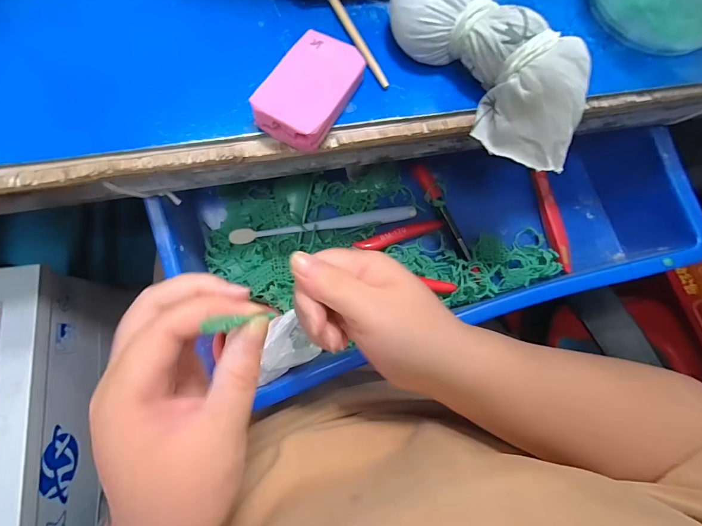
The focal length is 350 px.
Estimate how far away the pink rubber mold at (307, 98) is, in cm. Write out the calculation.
Edge pixels: (338, 39), (275, 139)
Real size ≈ 7.3 cm
Size in the image = √((338 - 275)² + (139 - 39)²) = 118 px
Depth = focal length × real size / size in the image = 350 × 7.3 / 118 = 21.7 cm
